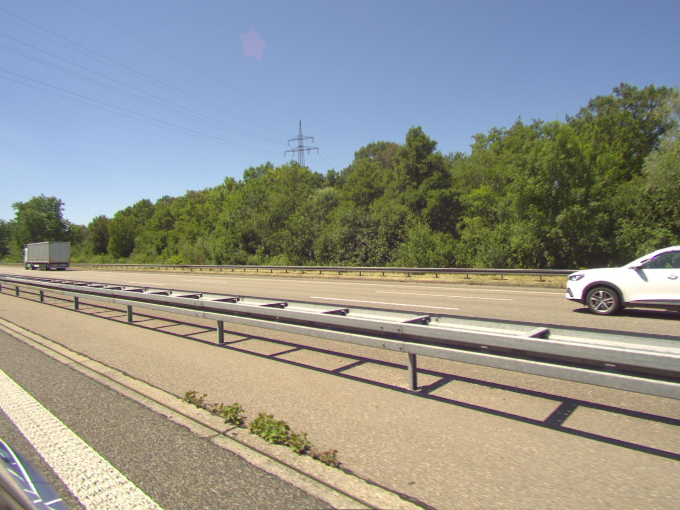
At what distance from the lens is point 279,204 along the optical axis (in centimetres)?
4641

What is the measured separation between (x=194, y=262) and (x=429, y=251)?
100 feet

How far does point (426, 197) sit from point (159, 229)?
53.4 meters

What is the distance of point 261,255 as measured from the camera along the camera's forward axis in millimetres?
41832

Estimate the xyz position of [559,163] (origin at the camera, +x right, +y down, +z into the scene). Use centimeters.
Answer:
(1178, -477, 2230)

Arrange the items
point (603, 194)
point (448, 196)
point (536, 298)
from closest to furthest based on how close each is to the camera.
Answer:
point (536, 298) < point (603, 194) < point (448, 196)

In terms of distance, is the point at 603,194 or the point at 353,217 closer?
the point at 603,194

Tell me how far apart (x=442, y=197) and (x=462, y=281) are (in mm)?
11320

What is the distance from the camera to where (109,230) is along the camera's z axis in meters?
67.6

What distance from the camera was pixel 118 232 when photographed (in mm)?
67808

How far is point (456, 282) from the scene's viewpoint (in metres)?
23.2

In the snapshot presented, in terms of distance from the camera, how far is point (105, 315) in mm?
11586

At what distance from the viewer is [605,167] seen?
25.5m

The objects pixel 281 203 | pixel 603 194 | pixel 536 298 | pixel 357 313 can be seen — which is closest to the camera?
pixel 357 313

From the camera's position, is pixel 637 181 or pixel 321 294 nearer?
pixel 321 294

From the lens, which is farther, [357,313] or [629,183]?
[629,183]

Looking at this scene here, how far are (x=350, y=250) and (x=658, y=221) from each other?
19485mm

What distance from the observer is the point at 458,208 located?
34325mm

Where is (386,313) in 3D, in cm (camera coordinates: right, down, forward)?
(118, 144, 1066)

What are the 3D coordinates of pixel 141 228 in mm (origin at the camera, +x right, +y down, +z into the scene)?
(-34902, -4509, 76252)

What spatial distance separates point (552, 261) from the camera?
72.4ft

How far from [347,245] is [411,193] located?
6536 mm

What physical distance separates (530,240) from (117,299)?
21.1 metres
